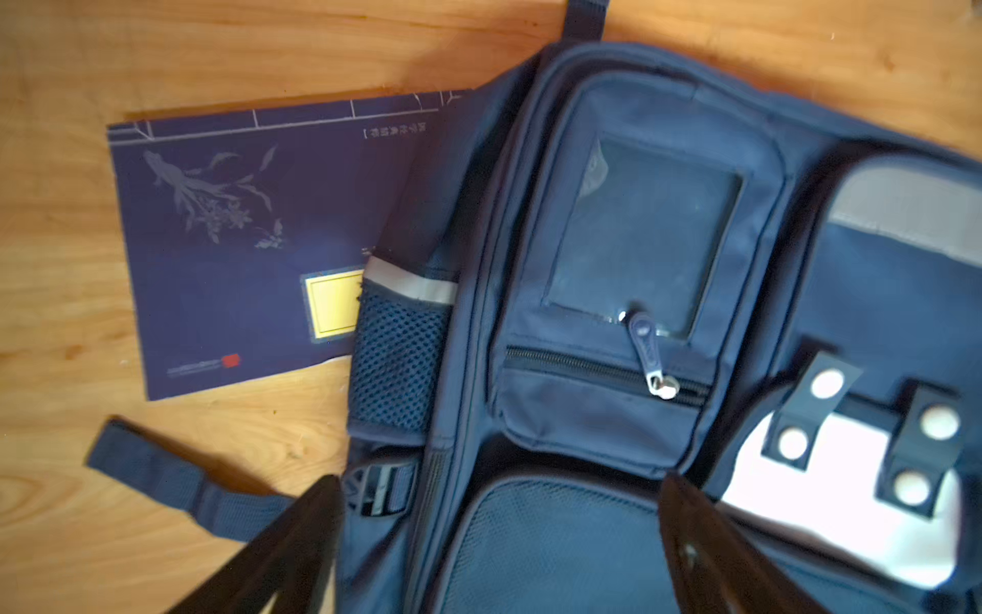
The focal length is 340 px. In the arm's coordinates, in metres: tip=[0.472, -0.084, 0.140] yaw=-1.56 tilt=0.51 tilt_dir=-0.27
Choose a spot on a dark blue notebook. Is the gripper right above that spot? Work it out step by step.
Dark blue notebook: at (257, 197)
Spot straight below the gripper: (472, 416)
Offset right in the image ≈ -0.111 m
Offset up in the image ≈ 0.103 m
Image right, in the arm's axes = (cos(yaw), sin(yaw)) = (cos(-1.56), sin(-1.56)) = (0.011, -1.000)
Image up, in the arm's axes = (-sin(yaw), cos(yaw)) = (1.000, 0.011)
Move = offset right × image right + offset up × image up = -0.111 × (0.011, -1.000) + 0.103 × (1.000, 0.011) = (0.102, 0.112) m
Target = tip + move = (0.472, -0.084) + (0.102, 0.112) = (0.574, 0.028) m
Distance to move = √(0.102² + 0.112²) = 0.151 m
Lined up (within 0.02 m)? 0.151 ≥ 0.02, so no
